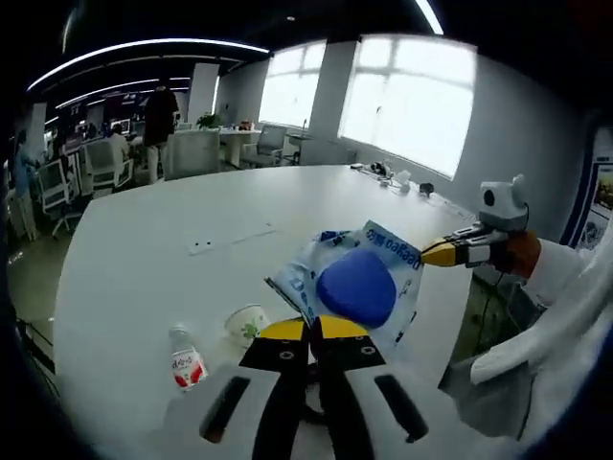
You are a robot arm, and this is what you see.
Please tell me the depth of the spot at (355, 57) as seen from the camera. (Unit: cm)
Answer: 210.6cm
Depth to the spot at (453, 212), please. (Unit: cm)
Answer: 120.9cm
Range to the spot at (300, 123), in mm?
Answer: 3271mm
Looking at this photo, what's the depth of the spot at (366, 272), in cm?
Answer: 19.6cm
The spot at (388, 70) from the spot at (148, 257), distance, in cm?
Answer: 299.2cm
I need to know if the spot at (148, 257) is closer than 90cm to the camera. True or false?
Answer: true
